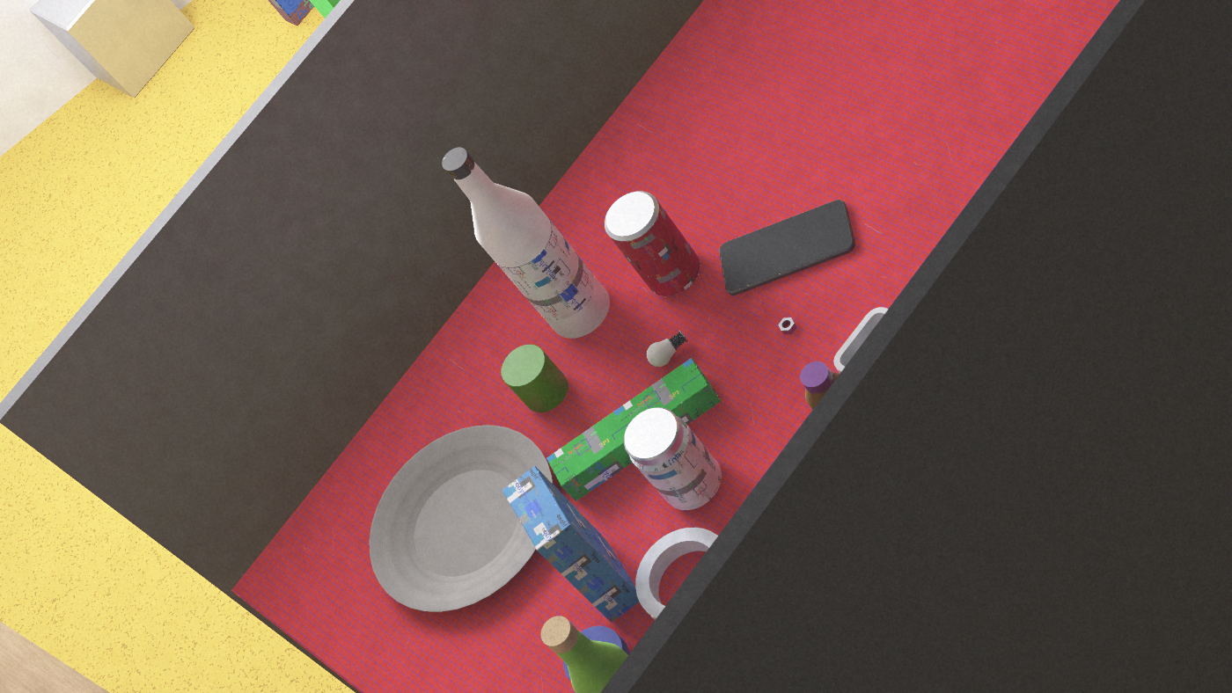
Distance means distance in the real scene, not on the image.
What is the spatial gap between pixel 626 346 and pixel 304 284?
0.46 meters

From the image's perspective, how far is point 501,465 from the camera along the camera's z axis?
2.36 meters

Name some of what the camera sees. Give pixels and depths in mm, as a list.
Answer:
- can (652, 244): 2315 mm
- jar (672, 458): 2150 mm

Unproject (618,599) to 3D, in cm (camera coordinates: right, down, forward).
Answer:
(0.2, 26.0, 217.4)

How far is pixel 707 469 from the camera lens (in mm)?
2195

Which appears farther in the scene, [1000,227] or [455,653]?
[455,653]

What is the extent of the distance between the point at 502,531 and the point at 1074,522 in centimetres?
65.1

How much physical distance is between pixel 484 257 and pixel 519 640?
2.347 ft

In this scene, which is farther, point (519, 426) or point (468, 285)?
point (468, 285)

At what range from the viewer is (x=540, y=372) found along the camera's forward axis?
7.675 feet

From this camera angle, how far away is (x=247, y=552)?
2.71 meters

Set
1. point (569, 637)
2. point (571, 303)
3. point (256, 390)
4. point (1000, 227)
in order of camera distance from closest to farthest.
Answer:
1. point (1000, 227)
2. point (569, 637)
3. point (571, 303)
4. point (256, 390)

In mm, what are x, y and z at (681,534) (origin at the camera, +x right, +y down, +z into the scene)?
(68, 194, 2185)

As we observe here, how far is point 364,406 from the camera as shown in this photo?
275.3 centimetres

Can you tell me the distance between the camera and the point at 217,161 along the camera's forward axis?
2446 mm

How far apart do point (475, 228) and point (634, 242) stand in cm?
17.3

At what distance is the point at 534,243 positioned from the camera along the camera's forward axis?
7.528 ft

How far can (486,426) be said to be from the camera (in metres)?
2.39
